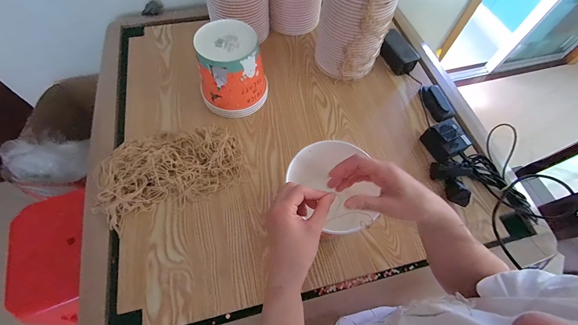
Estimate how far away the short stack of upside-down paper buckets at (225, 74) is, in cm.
60.9
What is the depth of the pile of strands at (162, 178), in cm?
55.0
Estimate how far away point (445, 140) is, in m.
0.581
